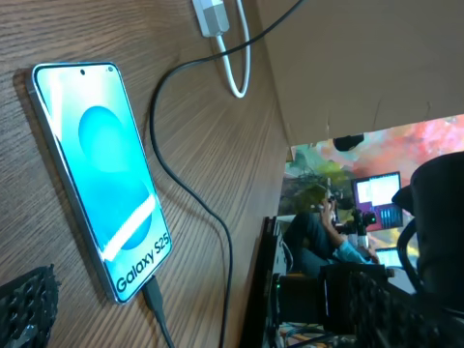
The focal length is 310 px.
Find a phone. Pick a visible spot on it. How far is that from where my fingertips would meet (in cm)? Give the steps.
Where the fingertips would meet: pixel (206, 286), depth ≈ 9.5 cm
Phone: pixel (76, 90), depth ≈ 17.8 cm
Forward = object depth − fingertip depth = 17.8 − 9.5 = 8.3 cm
Right of the fingertips ≈ -7.4 cm
Down from the fingertips ≈ -8.2 cm
Straight-line distance = √(forward² + right² + down²) = √(8.3² + (-7.4)² + (-8.2)²) = 13.8 cm
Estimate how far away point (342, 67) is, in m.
0.75
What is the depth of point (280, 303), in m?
0.42
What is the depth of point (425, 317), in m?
0.07
